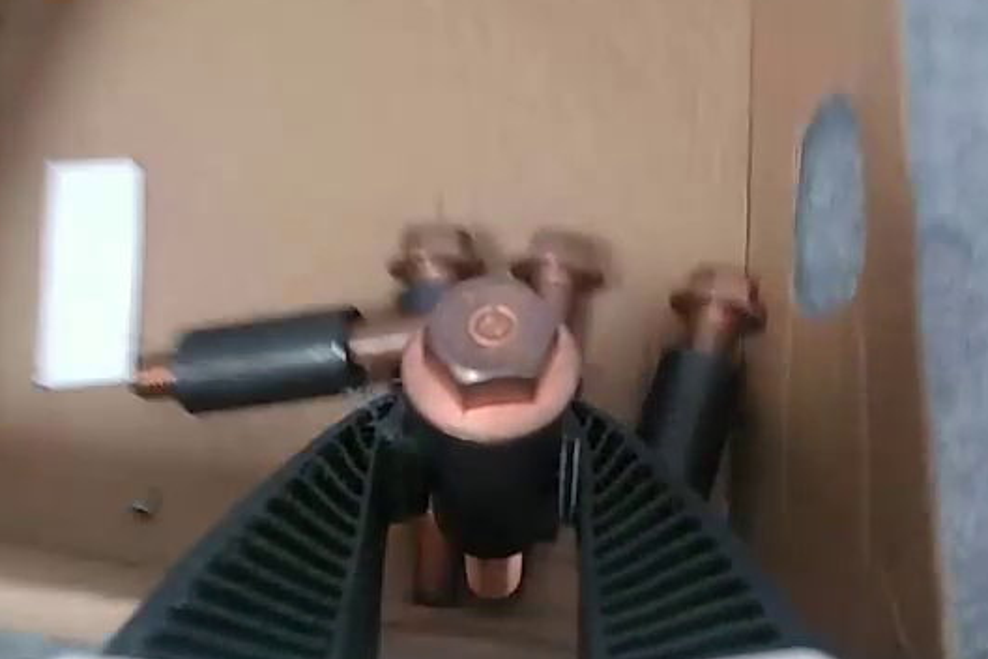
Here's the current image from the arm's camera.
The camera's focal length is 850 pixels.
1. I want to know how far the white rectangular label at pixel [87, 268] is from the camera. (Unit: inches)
8.2 in.
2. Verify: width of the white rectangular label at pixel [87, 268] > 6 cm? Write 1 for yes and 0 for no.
0
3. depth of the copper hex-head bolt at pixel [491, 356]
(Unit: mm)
111 mm.
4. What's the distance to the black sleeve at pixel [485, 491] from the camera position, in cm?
12.0 cm.
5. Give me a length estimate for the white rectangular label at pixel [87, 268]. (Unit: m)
0.058 m.
